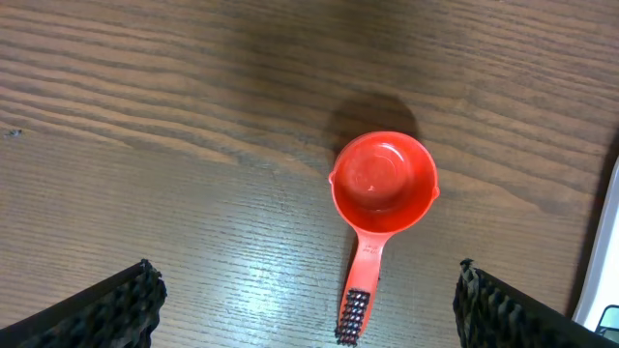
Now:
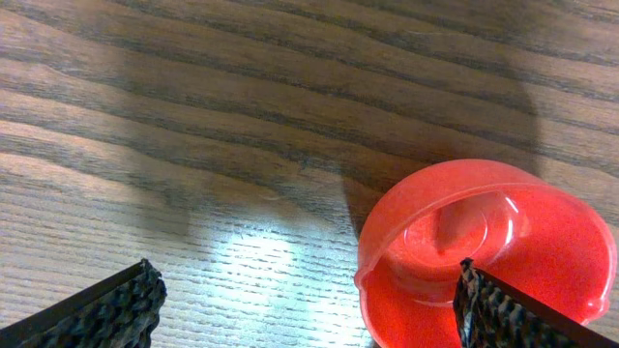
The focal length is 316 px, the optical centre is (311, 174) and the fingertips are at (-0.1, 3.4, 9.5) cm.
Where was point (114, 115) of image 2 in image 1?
[218, 119]
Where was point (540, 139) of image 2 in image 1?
[419, 130]
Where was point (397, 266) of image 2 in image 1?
[351, 190]
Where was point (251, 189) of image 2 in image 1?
[281, 155]
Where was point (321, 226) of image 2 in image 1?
[315, 174]
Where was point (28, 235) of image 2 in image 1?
[167, 179]
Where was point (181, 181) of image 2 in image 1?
[246, 150]
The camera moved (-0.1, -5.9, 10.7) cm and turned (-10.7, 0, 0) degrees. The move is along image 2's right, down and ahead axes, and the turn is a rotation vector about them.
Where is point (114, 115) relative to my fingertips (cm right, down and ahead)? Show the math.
Match in image 1: (218, 119)
Lens distortion: small
Without the rotation = (218, 119) rotated by (10.7, 0, 0) degrees = (213, 55)
Shift in x = 213 - 114 = 99 px
Pixels from centre = 213 - 311 = -98 px
Depth = (focal length * move right - pixels from centre * move ahead) / shift = (316 * (-0.1) - (-98) * 10.7) / 99 = (-31.6 - (-1048.6)) / 99 = 1017 / 99 = 10.3 cm
Right of the camera = (x - centre x) * depth / focal length = (114 - 311) * 10.3 / 316 = -6.4 cm
Down from the camera = (y - centre y) * depth / focal length = (115 - 174) * 10.3 / 316 = -1.9 cm
From the fingertips = (right, down, depth) - fingertips = (-6.4, -1.9, 10.3) - (-0.1, 3.4, 9.5) = (-6.3, -5.3, 0.8) cm
Between the fingers? no
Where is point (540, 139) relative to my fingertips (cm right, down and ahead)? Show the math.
Match in image 1: (419, 130)
Lens distortion: small
Without the rotation = (419, 130) rotated by (10.7, 0, 0) degrees = (424, 67)
Shift in x = 424 - 540 = -116 px
Pixels from centre = 424 - 311 = 113 px
Depth = (focal length * move right - pixels from centre * move ahead) / shift = (316 * (-0.1) - 113 * 10.7) / (-116) = (-31.6 - 1209.1) / (-116) = -1240.7 / (-116) = 10.7 cm
Right of the camera = (x - centre x) * depth / focal length = (540 - 311) * 10.7 / 316 = 7.8 cm
Down from the camera = (y - centre y) * depth / focal length = (139 - 174) * 10.7 / 316 = -1.2 cm
From the fingertips = (right, down, depth) - fingertips = (7.8, -1.2, 10.7) - (-0.1, 3.4, 9.5) = (7.9, -4.6, 1.2) cm
Between the fingers? no
